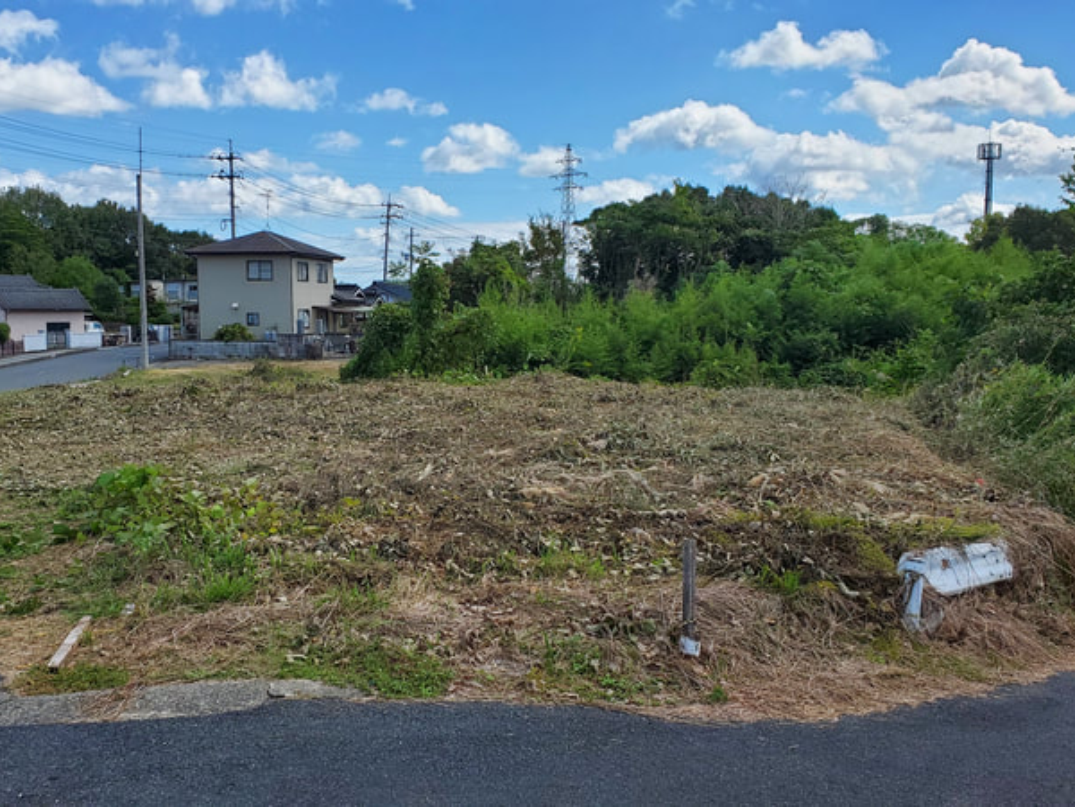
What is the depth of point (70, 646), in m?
3.673
